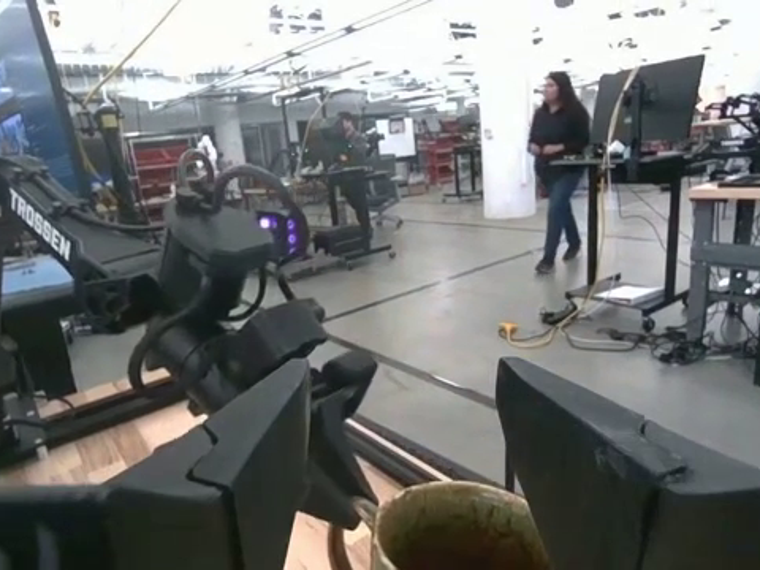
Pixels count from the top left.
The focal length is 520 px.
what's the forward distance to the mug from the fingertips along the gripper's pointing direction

5.7 in

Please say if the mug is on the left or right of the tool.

Right

